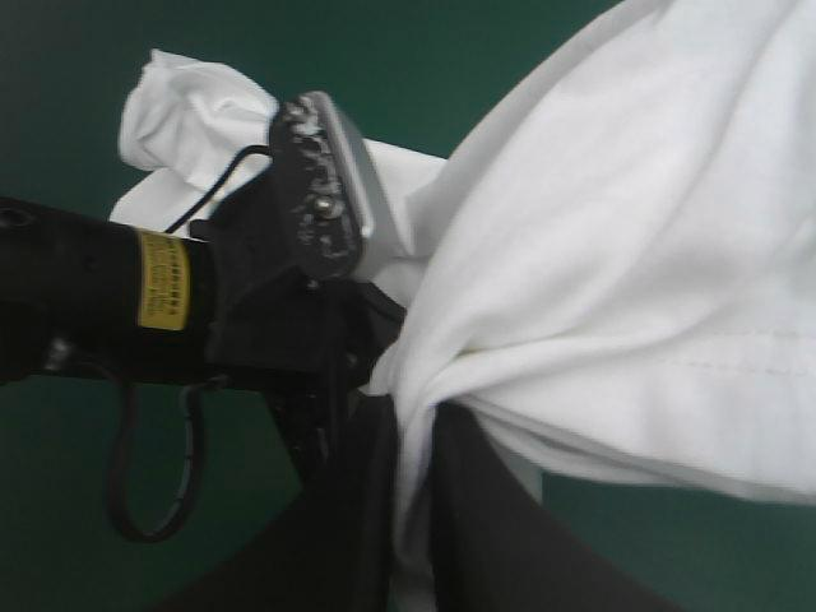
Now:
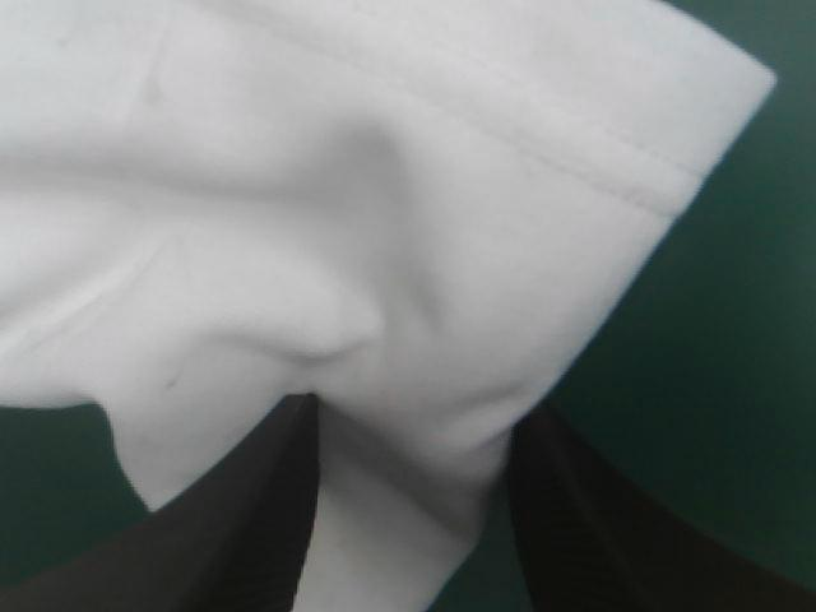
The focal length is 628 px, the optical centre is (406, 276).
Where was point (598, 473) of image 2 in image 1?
on the gripper
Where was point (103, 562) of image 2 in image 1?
on the gripper
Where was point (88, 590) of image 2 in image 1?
on the gripper
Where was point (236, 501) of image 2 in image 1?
on the gripper
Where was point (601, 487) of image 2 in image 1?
on the gripper
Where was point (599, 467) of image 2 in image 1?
on the gripper
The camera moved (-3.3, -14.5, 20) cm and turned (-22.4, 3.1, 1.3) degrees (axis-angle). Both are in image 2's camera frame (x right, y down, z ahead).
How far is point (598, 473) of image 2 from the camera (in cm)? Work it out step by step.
Same point in image 1: it moves with the camera, so can't triangulate
Estimated depth ≈ 9.0 cm
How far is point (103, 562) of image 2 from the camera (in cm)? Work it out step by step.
Same point in image 1: it moves with the camera, so can't triangulate
Estimated depth ≈ 6.7 cm
